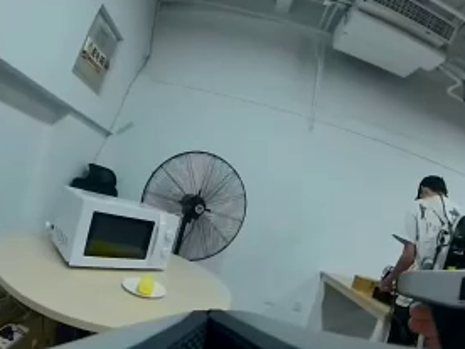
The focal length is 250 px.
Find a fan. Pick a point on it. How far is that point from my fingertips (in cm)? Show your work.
Where the fingertips would meet: at (216, 307), depth ≈ 11.0 cm
Fan: at (196, 186), depth ≈ 182.8 cm
Ahead = object depth - fingertip depth = 182.8 - 11.0 = 171.8 cm
Right of the fingertips ≈ -3.1 cm
Down from the fingertips ≈ -8.2 cm
Total distance = √(ahead² + right² + down²) = √(171.8² + (-3.1)² + (-8.2)²) = 172.0 cm
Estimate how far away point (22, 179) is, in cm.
151.7
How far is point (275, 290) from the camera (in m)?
2.211
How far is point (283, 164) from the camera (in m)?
2.275
